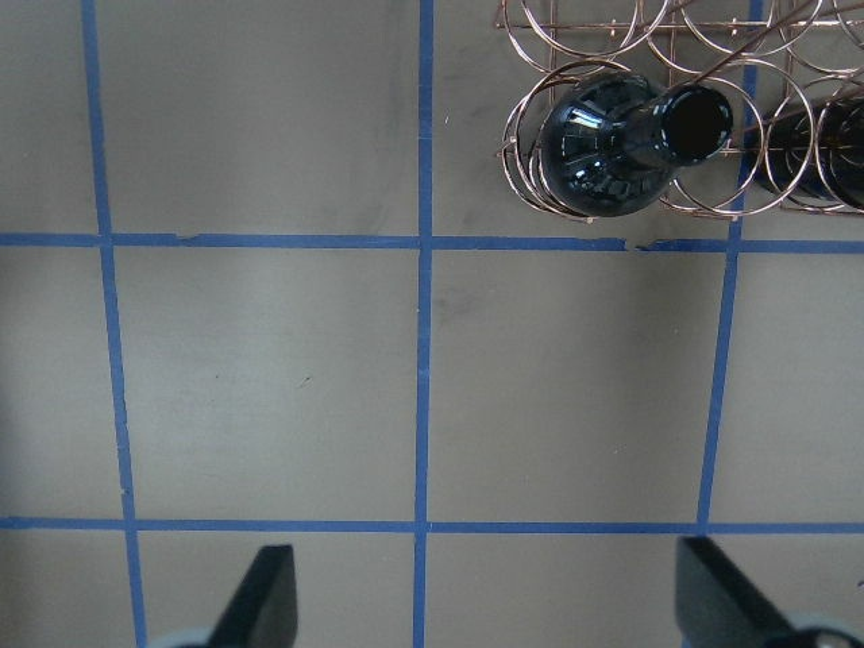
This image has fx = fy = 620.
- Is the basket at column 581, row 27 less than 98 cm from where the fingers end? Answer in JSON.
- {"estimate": true}
